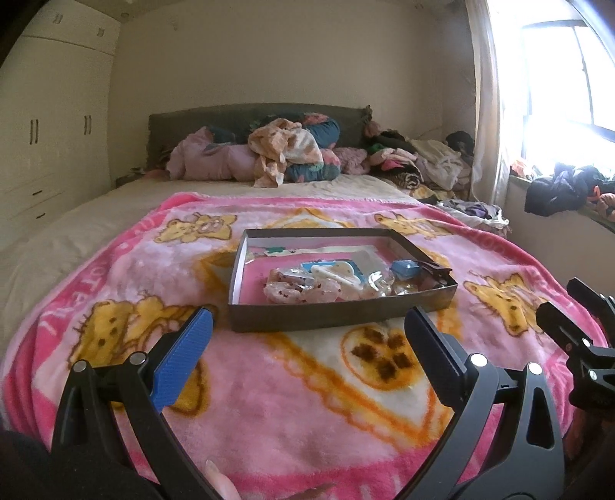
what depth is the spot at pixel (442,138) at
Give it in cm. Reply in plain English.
Measured from the camera, the spot at pixel (442,138) is 205.2 cm away.
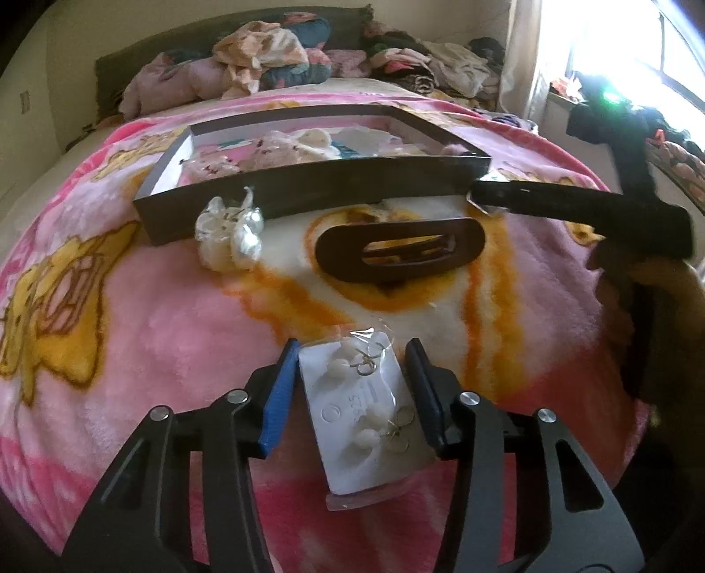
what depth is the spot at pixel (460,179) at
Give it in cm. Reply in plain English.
Measured from the camera, the spot at pixel (460,179) is 21.4 cm away.
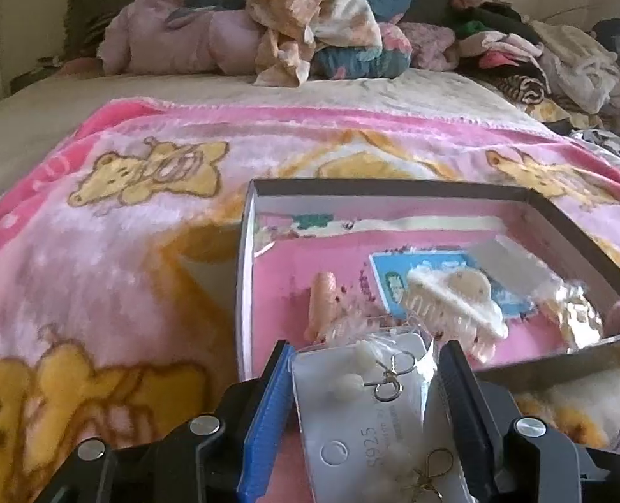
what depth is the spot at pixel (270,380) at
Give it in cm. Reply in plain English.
Measured from the camera, the spot at pixel (270,380) is 9.7 cm away.
